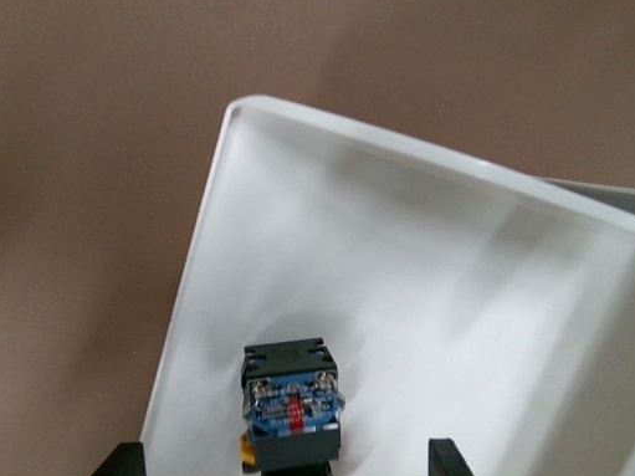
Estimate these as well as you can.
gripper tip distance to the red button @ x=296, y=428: 17 millimetres
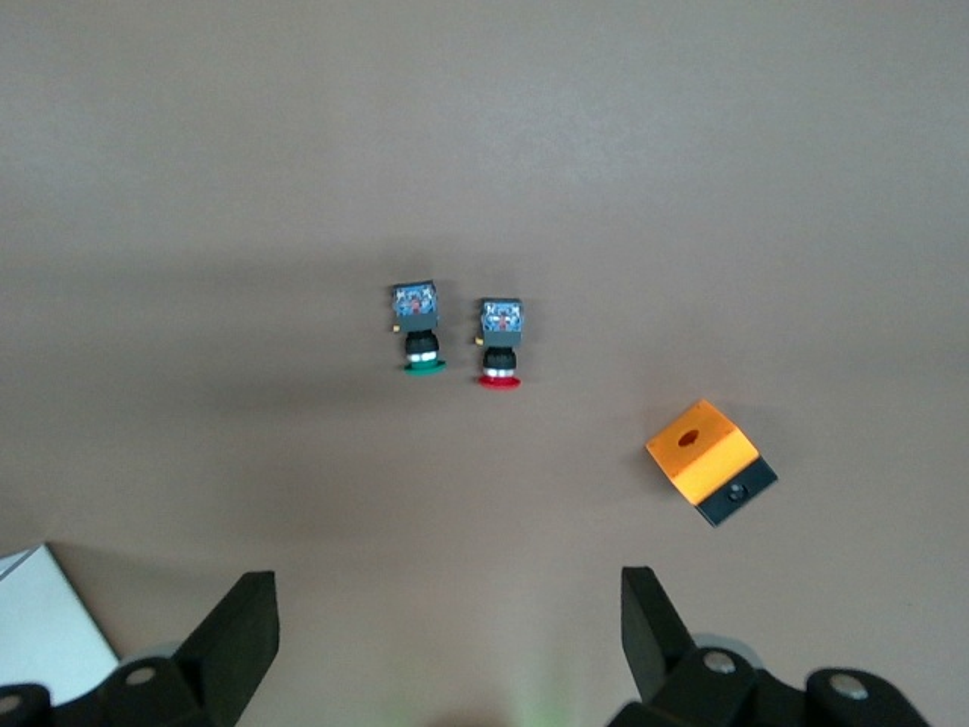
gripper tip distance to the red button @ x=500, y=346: 351 millimetres
